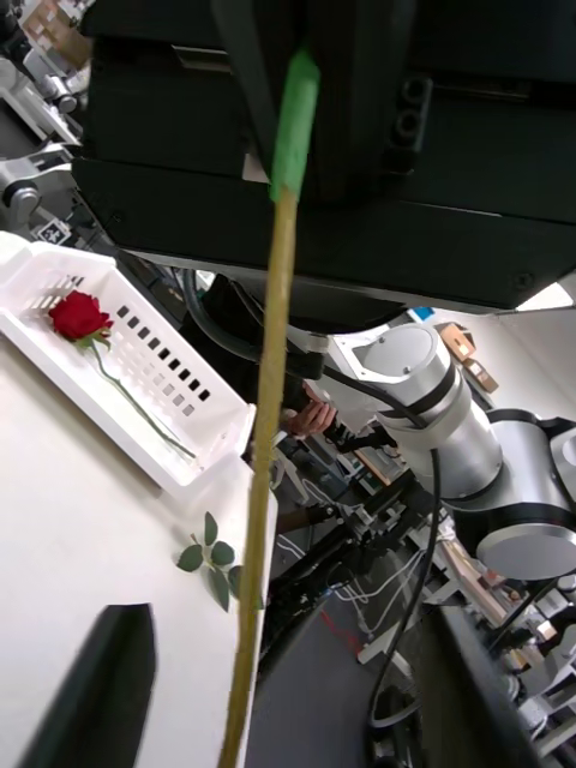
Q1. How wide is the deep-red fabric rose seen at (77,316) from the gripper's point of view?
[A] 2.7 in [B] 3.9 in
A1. [A]

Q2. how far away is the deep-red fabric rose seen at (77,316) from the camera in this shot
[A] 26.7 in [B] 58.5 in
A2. [A]

